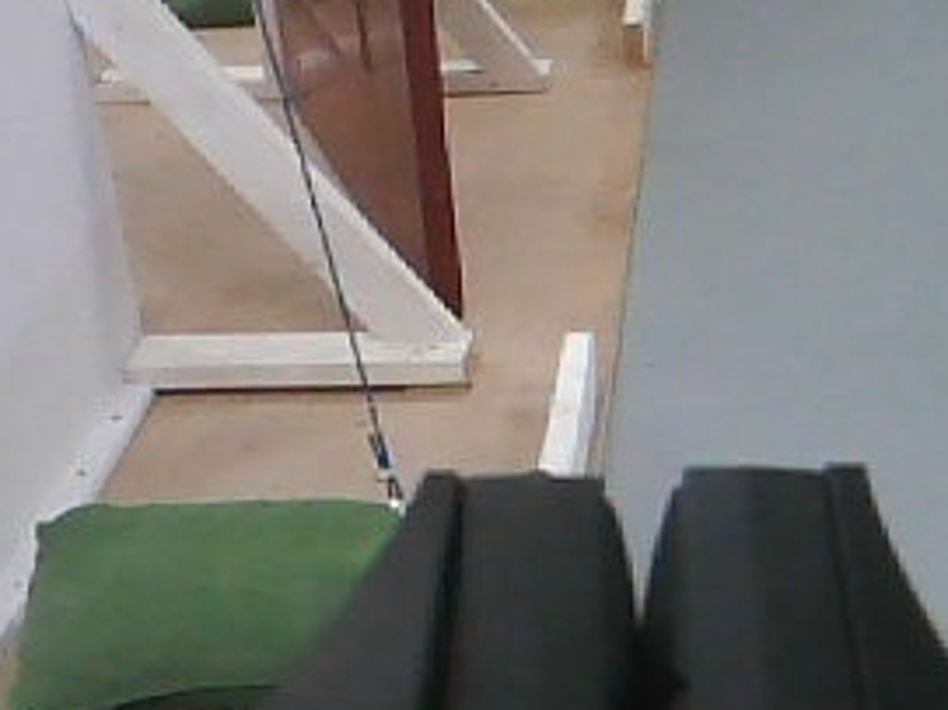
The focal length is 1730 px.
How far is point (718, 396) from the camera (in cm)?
192.3
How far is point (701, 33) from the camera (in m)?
3.11
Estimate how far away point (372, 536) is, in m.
1.40
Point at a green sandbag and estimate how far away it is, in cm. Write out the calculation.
Location: (166, 603)
Opposite edges: (201, 505), (207, 708)
Span in pixels = sqrt((207 - 201)^2 + (708 - 505)^2) = 203 px
Physical span: about 16.4 cm
Distance = focal length * physical span / span in pixels = 1730 * 16.4 / 203 = 139.8 cm
